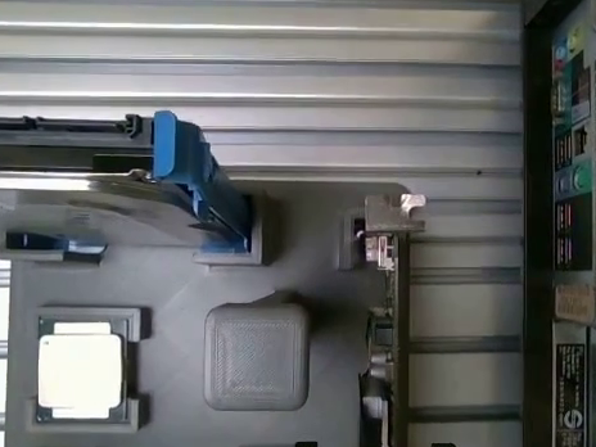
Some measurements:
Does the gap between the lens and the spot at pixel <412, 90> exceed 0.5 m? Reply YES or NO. NO
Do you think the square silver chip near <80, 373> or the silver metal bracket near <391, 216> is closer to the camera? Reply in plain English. Between the silver metal bracket near <391, 216> and the square silver chip near <80, 373>, the nearer to the camera turns out to be the silver metal bracket.
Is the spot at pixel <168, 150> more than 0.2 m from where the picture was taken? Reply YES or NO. NO
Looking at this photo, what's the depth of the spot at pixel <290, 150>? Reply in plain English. The distance from the camera to the spot at pixel <290, 150> is 0.294 m.
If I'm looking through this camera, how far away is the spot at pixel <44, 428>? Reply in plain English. The spot at pixel <44, 428> is at a depth of 0.259 m.
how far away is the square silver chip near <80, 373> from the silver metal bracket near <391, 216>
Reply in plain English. The silver metal bracket near <391, 216> and the square silver chip near <80, 373> sit about 0.189 m from each other.
